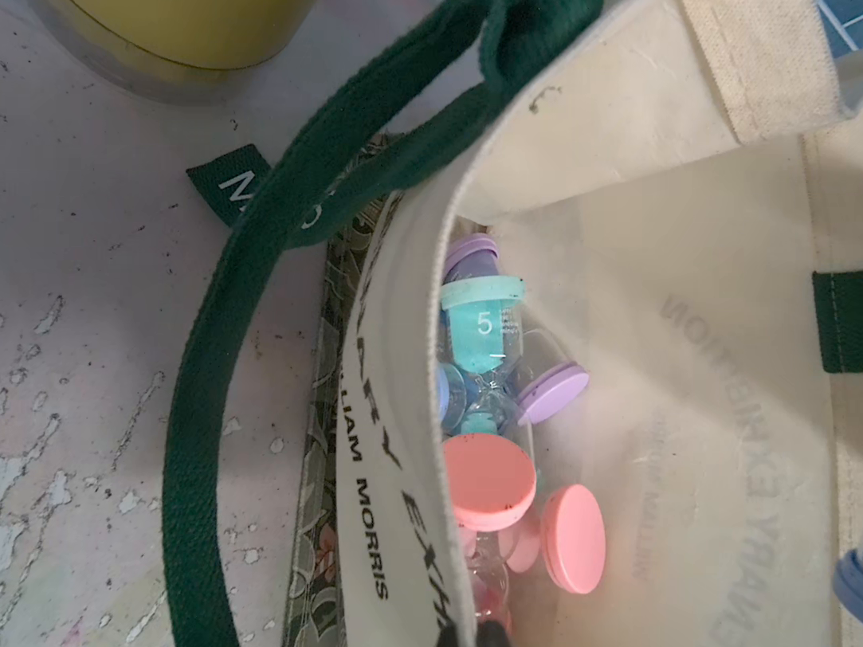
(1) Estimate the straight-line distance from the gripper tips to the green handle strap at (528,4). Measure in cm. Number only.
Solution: 10.1
